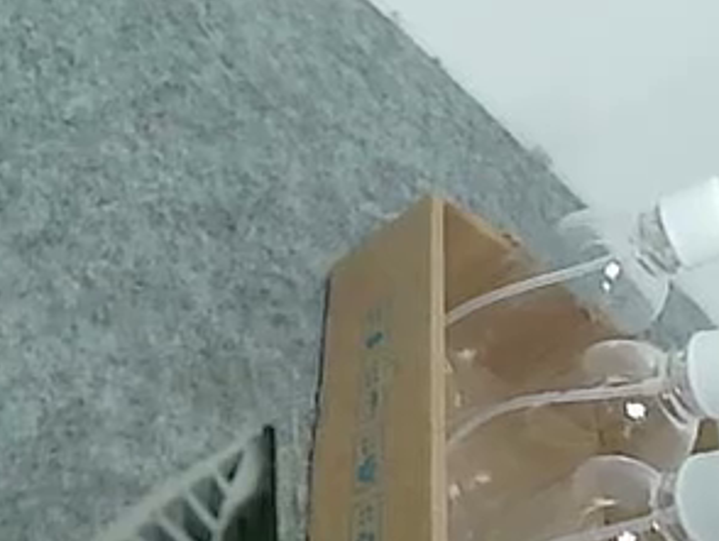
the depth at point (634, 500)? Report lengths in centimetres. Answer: 26.1 cm
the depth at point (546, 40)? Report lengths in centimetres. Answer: 46.6 cm
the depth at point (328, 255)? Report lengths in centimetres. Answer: 33.4 cm
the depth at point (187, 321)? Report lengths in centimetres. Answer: 28.5 cm
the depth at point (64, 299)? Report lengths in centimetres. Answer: 26.5 cm
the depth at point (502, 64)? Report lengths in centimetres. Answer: 47.2 cm
